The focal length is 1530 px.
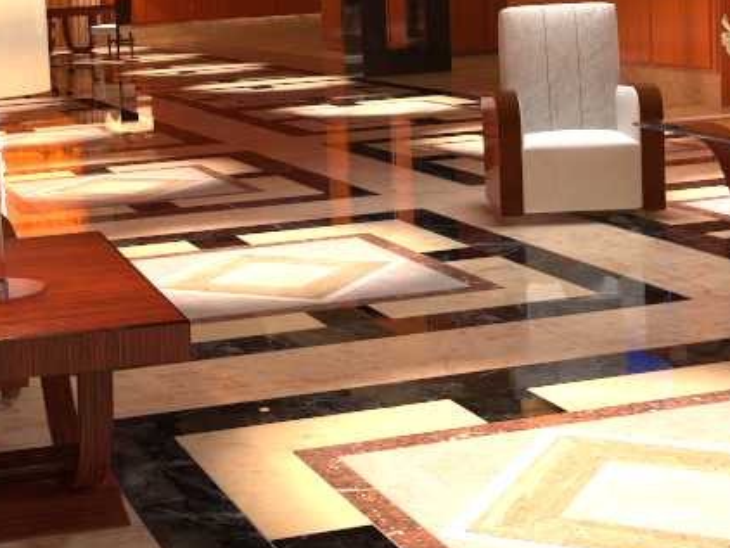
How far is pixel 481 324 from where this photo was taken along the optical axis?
17.3ft

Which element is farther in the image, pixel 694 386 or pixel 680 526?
pixel 694 386

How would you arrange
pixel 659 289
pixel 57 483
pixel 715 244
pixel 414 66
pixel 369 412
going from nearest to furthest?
pixel 57 483
pixel 369 412
pixel 659 289
pixel 715 244
pixel 414 66

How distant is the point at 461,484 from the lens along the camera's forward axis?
12.2ft

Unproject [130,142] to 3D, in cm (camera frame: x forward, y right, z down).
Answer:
(1091, -168, -94)

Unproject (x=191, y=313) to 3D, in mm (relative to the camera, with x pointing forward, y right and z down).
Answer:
(5541, -626, 145)

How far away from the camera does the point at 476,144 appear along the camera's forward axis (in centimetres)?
1001

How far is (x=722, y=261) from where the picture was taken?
20.2ft

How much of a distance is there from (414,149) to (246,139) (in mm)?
1491

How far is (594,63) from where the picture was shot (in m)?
7.38

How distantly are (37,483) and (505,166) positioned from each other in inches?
149

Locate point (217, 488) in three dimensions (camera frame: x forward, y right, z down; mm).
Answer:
(3733, -357, 513)

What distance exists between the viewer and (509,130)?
6987 millimetres

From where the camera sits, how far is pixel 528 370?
4690 millimetres

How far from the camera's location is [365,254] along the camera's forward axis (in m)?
6.51

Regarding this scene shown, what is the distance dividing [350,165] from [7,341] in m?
6.35

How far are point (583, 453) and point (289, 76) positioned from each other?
12.7 metres

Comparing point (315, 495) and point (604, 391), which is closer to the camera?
point (315, 495)

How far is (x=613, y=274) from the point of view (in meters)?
5.99

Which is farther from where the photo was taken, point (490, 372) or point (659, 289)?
point (659, 289)

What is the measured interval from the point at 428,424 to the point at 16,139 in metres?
7.91

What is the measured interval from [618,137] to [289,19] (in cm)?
2082

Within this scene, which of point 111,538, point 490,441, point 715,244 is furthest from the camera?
point 715,244
